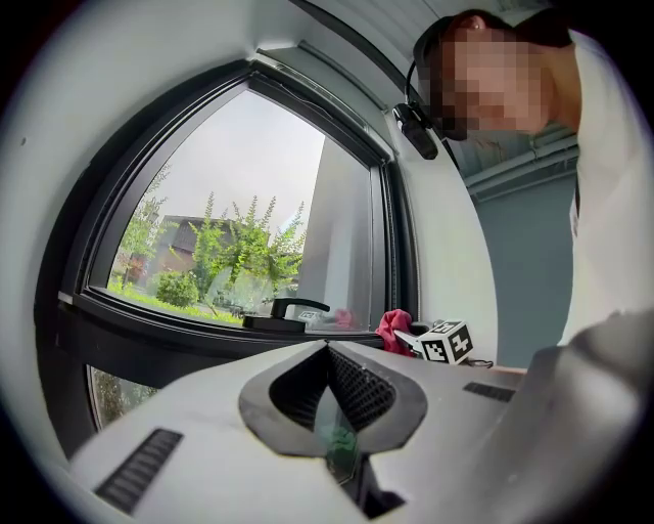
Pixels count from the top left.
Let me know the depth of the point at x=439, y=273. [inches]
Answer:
16.3in
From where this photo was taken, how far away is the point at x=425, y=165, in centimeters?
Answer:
51.8cm
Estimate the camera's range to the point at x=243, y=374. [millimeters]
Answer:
62mm
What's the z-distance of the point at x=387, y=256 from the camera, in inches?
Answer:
19.7in
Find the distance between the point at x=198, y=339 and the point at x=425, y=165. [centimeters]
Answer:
85.5cm
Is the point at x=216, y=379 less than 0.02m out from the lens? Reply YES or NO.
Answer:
NO
